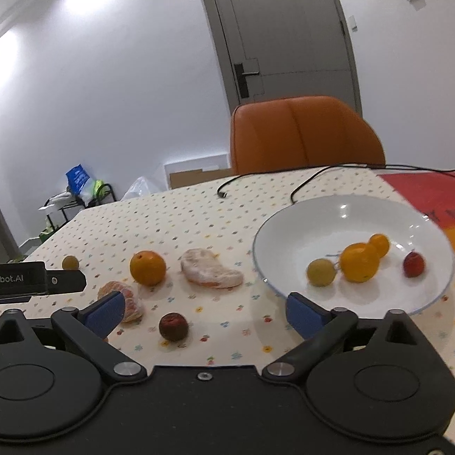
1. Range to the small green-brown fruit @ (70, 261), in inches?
13.8 in
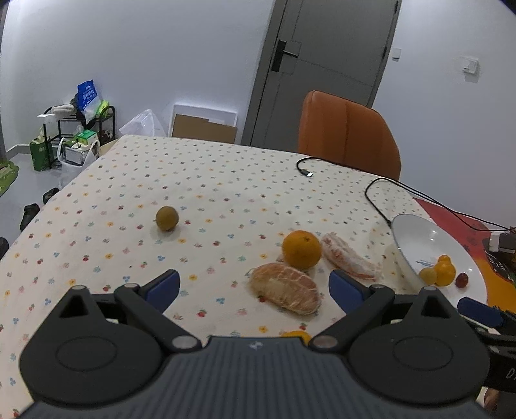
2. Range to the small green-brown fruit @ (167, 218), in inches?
9.6 in
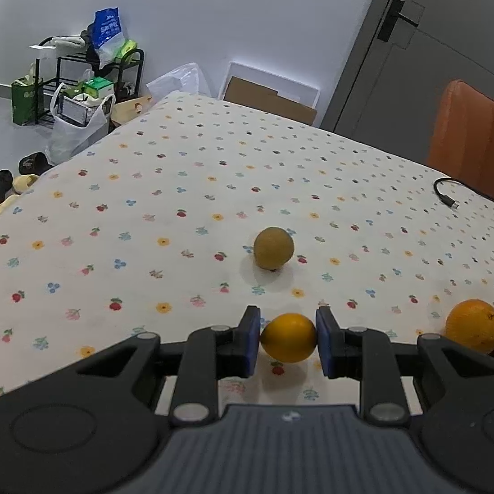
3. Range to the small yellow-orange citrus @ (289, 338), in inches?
5.1 in
